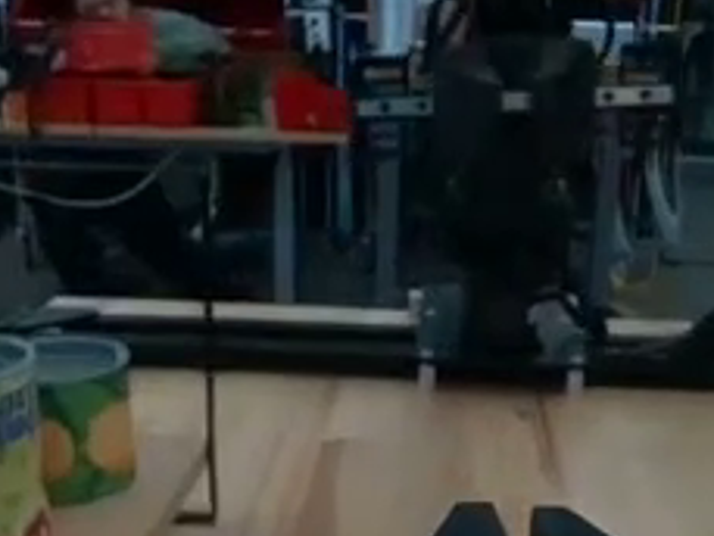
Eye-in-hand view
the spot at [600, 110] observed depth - 57 cm
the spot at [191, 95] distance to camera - 332 cm
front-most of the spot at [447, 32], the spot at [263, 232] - The spot at [447, 32]
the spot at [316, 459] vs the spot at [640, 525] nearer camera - The spot at [640, 525]
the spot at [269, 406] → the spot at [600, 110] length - 29 cm
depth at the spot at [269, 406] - 69 cm
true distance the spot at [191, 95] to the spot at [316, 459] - 284 cm
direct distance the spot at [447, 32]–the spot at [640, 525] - 29 cm
